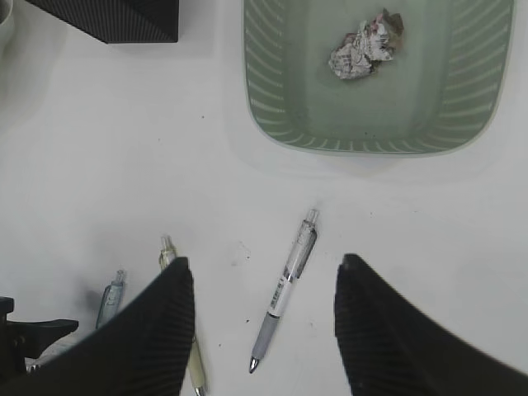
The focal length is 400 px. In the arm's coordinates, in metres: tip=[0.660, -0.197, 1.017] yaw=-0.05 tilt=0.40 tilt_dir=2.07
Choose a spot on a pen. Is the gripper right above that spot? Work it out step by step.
Pen: at (307, 235)
Going straight down, the gripper lands at: (314, 189)
Offset right in the picture ≈ -0.005 m
Offset up in the picture ≈ -0.038 m
Picture right, in the arm's axes = (cos(yaw), sin(yaw)) = (cos(-0.05), sin(-0.05)) = (0.999, -0.050)
Picture up, in the arm's axes = (-sin(yaw), cos(yaw)) = (0.050, 0.999)
Move = offset right × picture right + offset up × picture up = -0.005 × (0.999, -0.050) + (-0.038) × (0.050, 0.999) = (-0.007, -0.038) m
Target = tip + move = (0.660, -0.197) + (-0.007, -0.038) = (0.653, -0.235) m
Length of the move = √((-0.007)² + (-0.038)²) = 0.039 m
Lined up (within 0.02 m)? 0.039 ≥ 0.02, so no
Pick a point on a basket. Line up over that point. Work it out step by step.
Basket: at (427, 102)
Going straight down, the gripper lands at: (314, 189)
Offset right in the picture ≈ 0.087 m
Offset up in the picture ≈ 0.068 m
Picture right, in the arm's axes = (cos(yaw), sin(yaw)) = (cos(-0.05), sin(-0.05)) = (0.999, -0.050)
Picture up, in the arm's axes = (-sin(yaw), cos(yaw)) = (0.050, 0.999)
Move = offset right × picture right + offset up × picture up = 0.087 × (0.999, -0.050) + 0.068 × (0.050, 0.999) = (0.090, 0.064) m
Target = tip + move = (0.660, -0.197) + (0.090, 0.064) = (0.750, -0.133) m
Length of the move = √(0.090² + 0.064²) = 0.110 m
Lined up before the move (within 0.02 m)? 0.110 ≥ 0.02, so no
